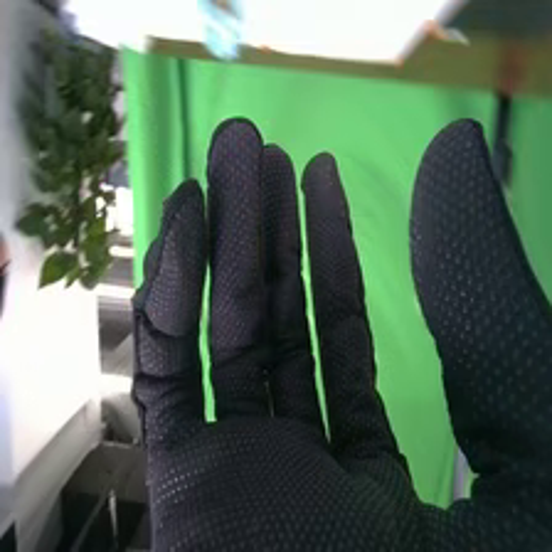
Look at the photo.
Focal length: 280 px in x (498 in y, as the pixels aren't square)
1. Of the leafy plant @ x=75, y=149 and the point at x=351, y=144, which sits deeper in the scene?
The leafy plant @ x=75, y=149 sits farther back.
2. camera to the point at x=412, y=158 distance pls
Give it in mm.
That's 1195 mm.
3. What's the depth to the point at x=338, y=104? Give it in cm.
Somewhere near 116.0 cm.
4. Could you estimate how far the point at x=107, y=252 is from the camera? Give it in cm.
About 270.3 cm.
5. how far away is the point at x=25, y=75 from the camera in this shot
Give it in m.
That's 2.323 m.
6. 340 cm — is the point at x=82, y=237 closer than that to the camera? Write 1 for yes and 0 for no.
1
